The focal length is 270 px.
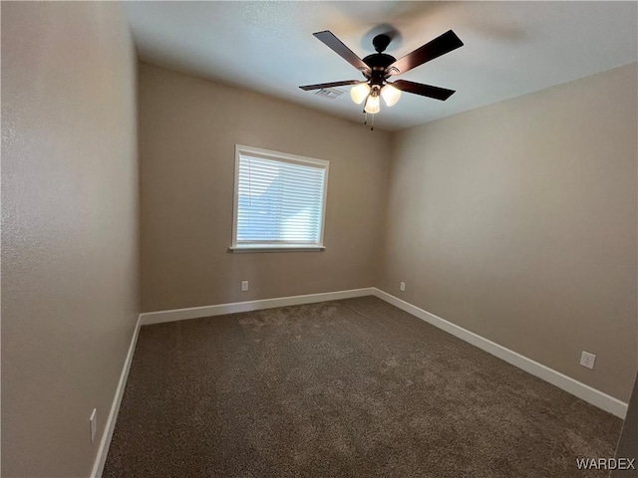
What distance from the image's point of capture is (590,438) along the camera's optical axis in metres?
1.81

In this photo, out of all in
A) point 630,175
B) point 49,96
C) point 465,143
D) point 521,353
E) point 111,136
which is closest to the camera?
point 49,96

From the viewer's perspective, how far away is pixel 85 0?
1.10 m

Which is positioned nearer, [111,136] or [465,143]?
[111,136]

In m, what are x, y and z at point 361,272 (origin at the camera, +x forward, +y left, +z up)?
(4.31, -0.67, -0.53)

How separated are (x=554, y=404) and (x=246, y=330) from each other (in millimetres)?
2765

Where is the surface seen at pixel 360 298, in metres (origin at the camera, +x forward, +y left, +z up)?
(4.26, -0.64, -0.92)

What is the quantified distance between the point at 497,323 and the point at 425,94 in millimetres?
2340

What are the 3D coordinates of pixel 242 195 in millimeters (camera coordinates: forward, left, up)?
(3277, 913, 519)

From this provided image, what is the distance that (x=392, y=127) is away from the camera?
13.2ft

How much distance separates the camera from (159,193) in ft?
9.32

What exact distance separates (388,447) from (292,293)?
91.5 inches

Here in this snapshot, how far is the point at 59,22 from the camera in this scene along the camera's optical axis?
85cm

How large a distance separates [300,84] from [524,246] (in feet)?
8.94

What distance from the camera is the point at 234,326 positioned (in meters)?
3.04

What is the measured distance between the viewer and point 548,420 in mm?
1955

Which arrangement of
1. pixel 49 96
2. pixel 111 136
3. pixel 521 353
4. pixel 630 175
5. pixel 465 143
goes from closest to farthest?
1. pixel 49 96
2. pixel 111 136
3. pixel 630 175
4. pixel 521 353
5. pixel 465 143

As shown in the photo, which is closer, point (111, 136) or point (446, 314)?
point (111, 136)

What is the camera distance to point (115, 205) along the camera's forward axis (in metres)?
1.67

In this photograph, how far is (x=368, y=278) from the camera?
4387 mm

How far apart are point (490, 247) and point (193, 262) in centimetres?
324

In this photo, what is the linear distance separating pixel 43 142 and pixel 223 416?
1746 millimetres

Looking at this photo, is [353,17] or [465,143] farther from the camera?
[465,143]
